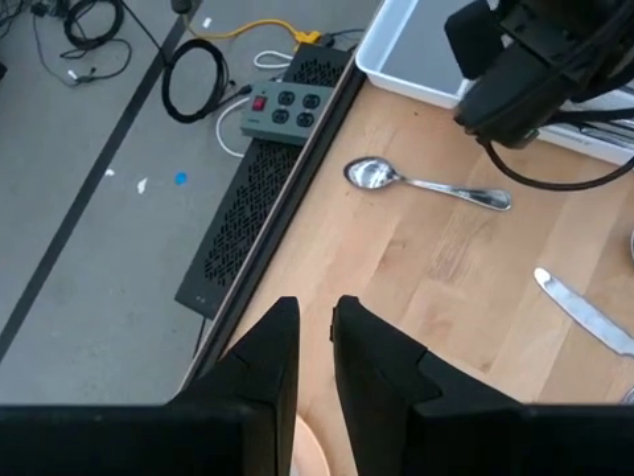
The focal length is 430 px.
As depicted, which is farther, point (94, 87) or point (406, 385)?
point (94, 87)

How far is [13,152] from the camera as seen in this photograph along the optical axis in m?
1.80

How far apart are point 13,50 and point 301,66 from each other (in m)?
1.91

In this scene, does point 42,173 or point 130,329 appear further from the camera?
point 42,173

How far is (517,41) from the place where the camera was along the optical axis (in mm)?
295

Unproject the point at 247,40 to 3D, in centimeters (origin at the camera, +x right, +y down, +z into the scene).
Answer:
(-27.2, -76.9, 165.1)

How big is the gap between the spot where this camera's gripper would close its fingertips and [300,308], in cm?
37.1

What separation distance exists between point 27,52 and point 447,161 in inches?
89.46

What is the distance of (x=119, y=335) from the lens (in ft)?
4.79

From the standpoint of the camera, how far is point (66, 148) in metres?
1.74

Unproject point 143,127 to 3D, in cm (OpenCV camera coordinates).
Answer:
(-69.9, -44.3, 166.8)

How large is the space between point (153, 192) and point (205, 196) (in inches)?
8.77

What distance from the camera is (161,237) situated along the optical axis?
1.52m

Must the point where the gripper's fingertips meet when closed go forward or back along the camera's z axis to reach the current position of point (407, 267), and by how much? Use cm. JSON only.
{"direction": "forward", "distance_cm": 35.5}

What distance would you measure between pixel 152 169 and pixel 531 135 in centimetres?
151.4

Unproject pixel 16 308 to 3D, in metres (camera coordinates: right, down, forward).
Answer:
(-1.191, 0.280, 1.589)

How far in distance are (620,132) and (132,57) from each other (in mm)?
1846

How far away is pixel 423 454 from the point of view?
2.31 inches

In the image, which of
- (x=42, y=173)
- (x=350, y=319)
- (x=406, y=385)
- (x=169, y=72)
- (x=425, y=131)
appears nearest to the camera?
(x=406, y=385)

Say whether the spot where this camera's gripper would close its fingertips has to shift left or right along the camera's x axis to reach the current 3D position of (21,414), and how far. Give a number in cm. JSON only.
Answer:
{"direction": "left", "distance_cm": 2.5}

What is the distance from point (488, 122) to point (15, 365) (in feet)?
6.06

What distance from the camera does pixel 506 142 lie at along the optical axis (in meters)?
0.33

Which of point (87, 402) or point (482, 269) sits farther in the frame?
point (87, 402)

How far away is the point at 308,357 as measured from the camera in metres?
0.46

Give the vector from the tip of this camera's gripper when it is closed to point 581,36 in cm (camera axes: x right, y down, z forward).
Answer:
(15.2, -13.7, 15.1)

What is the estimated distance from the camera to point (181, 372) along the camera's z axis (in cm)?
137.8

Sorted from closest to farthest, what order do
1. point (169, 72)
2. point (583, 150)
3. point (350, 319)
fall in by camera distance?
point (350, 319), point (583, 150), point (169, 72)
